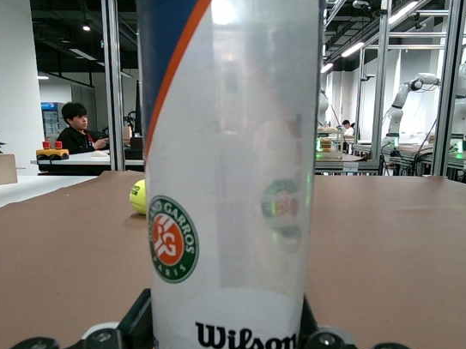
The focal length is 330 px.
the tennis ball can seen at (229, 52) lateral displacement - Right: 0.6cm.
Gripper-view vertical move to the tennis ball can seen at (229, 52) - Up.
